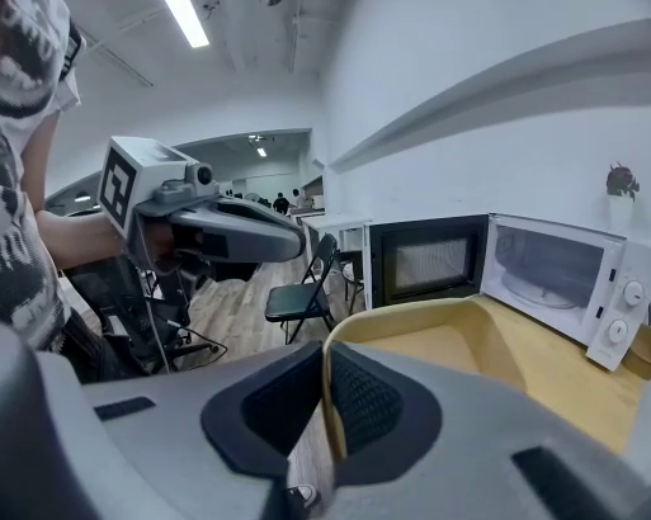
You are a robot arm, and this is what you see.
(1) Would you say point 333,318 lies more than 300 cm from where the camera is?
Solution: no
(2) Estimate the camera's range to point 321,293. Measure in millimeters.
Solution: Point 321,293 sits about 1259 mm away.
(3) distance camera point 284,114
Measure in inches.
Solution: 102 in.
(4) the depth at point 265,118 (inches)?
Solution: Point 265,118 sits about 100 in away.
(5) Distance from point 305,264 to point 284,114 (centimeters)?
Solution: Approximately 249 cm.
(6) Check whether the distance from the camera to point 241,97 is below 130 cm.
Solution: no
